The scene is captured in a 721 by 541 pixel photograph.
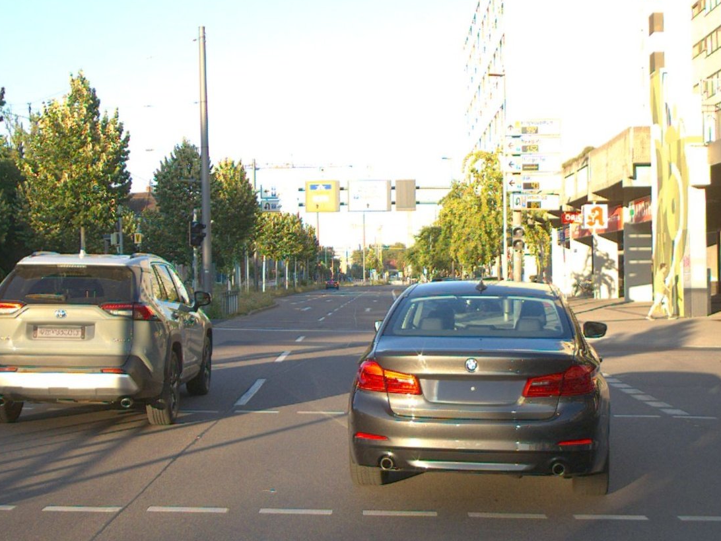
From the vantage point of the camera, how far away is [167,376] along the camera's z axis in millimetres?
10287

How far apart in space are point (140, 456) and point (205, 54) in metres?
30.5

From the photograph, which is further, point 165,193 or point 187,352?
point 165,193

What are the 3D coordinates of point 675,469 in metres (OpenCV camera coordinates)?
(2.53, 1.53, 8.54)

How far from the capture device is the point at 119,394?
9.80 m

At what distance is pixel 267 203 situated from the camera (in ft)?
224

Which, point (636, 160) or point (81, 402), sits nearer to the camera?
point (81, 402)

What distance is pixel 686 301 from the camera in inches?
1368

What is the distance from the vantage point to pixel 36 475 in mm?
8108

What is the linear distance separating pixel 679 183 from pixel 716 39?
43.5 metres

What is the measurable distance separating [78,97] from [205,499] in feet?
74.6

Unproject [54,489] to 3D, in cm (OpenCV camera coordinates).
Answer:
(-218, 149, 763)

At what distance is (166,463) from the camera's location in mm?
8636

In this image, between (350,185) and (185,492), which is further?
(350,185)

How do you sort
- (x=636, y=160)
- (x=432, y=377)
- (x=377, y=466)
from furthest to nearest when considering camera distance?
(x=636, y=160) → (x=432, y=377) → (x=377, y=466)

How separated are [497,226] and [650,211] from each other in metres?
6.40

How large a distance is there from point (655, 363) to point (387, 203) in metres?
50.3

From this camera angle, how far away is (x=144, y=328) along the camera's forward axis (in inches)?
389

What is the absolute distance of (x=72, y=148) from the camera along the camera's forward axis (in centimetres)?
2731

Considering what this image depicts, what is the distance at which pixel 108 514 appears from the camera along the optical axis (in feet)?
22.7

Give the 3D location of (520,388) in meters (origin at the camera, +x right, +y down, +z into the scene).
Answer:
(1.00, 0.70, 6.64)

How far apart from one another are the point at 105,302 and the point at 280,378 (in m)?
6.01

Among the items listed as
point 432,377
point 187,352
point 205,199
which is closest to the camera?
point 432,377
